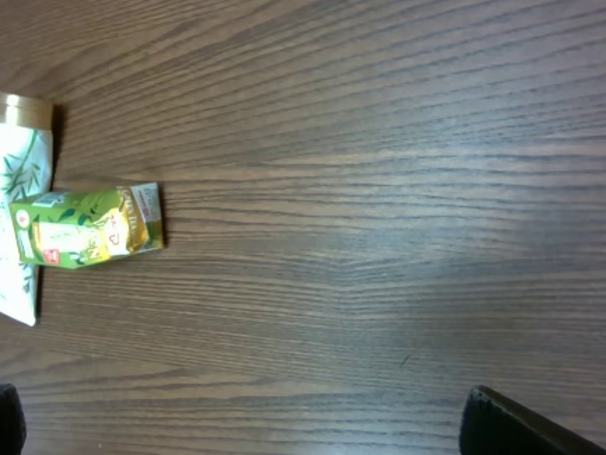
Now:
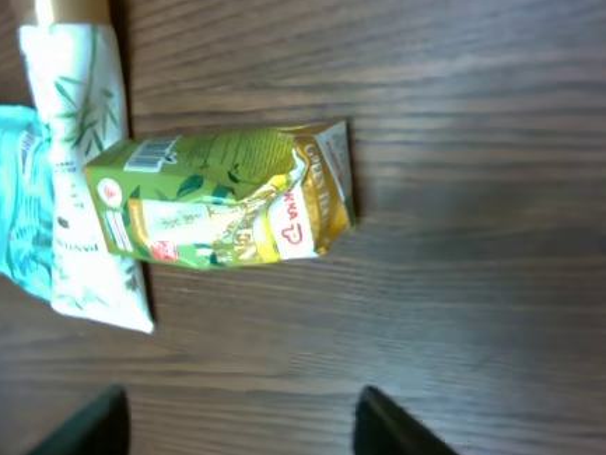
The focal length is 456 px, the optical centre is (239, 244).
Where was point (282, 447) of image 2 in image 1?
[256, 448]
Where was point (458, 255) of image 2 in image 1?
[386, 279]
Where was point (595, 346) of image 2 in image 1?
[478, 342]
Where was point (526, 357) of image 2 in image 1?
[435, 354]
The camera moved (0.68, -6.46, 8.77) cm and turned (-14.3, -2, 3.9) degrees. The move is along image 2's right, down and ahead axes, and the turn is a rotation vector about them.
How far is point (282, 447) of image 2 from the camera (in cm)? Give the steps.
Match in image 1: (256, 448)
Lens distortion: small
Corrected for the turn = (256, 448) rotated by (14.3, 2, -3.9) degrees = (279, 321)
Disparity in y = 321 - 447 = -126 px
Pixels from centre = 321 - 244 = 77 px
Depth = (focal length * move down - pixels from centre * move ahead) / disparity = (456 * (-6.46) - 77 * 8.77) / (-126) = (-2945.76 - 675.29) / (-126) = -3621.05 / (-126) = 28.7 cm
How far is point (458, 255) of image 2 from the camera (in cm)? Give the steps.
Match in image 1: (386, 279)
Lens distortion: small
Corrected for the turn = (386, 279) rotated by (14.3, 2, -3.9) degrees = (404, 153)
Disparity in y = 153 - 255 = -102 px
Pixels from centre = 153 - 244 = -91 px
Depth = (focal length * move down - pixels from centre * move ahead) / disparity = (456 * (-6.46) - (-91) * 8.77) / (-102) = (-2945.76 - (-798.07)) / (-102) = -2147.69 / (-102) = 21.1 cm
